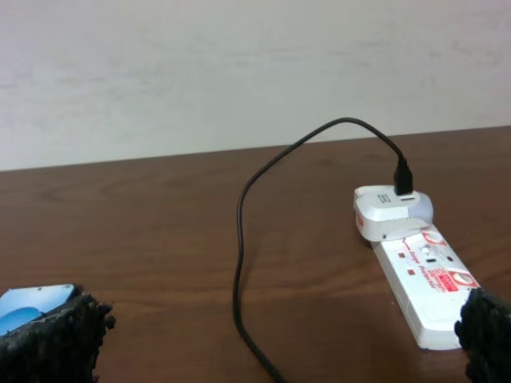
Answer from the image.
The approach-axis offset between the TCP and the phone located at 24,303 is 7.5 inches.
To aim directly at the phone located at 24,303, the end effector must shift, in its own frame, down.
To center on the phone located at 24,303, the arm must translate left.
